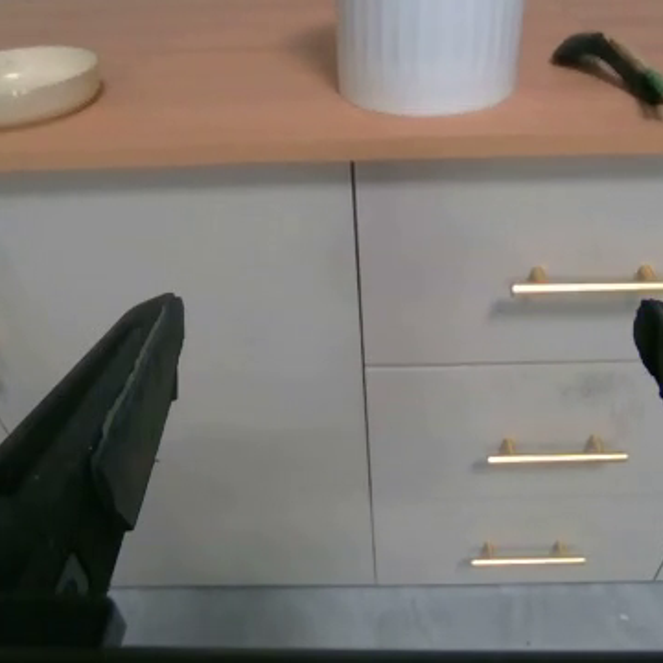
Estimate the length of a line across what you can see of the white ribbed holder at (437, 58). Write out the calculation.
Physical size ≈ 13.8 cm
Opposite edges: (337, 58), (516, 58)
Size in pixels = 516 − 337 = 179 px
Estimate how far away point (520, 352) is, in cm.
58.7
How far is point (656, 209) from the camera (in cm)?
47.6
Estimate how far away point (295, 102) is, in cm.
46.3
